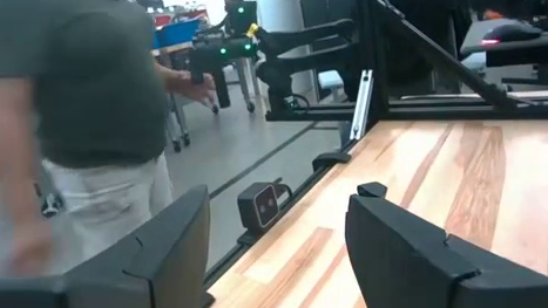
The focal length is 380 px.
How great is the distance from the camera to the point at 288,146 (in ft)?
9.86

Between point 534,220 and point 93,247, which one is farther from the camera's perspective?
point 93,247

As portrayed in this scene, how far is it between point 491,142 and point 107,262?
0.66m

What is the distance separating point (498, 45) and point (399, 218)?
1069mm

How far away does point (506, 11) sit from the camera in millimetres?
529

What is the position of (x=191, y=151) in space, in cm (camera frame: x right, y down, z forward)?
(-72.5, -2.2, 330.4)

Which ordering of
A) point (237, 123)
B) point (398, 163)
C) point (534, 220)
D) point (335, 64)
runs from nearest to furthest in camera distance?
point (534, 220) < point (398, 163) < point (335, 64) < point (237, 123)

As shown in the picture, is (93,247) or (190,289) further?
(93,247)

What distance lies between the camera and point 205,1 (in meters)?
4.28

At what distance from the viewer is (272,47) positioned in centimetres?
86.4

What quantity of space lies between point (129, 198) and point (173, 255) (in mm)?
906

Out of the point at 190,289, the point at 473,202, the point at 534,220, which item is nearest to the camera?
the point at 190,289

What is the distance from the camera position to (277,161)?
2769mm

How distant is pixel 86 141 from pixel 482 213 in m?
0.75

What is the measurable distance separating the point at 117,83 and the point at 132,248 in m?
0.82

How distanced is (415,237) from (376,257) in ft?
0.05

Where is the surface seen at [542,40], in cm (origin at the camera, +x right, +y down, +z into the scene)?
(61.9, -26.5, 92.0)

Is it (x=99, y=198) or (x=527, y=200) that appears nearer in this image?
(x=527, y=200)

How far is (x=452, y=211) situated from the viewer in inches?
18.10

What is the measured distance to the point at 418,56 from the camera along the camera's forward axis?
2.605 feet

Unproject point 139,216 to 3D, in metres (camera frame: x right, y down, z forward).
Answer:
(-0.339, 0.156, 0.938)

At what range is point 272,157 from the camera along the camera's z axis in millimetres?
2837

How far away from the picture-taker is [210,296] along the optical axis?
1.246ft
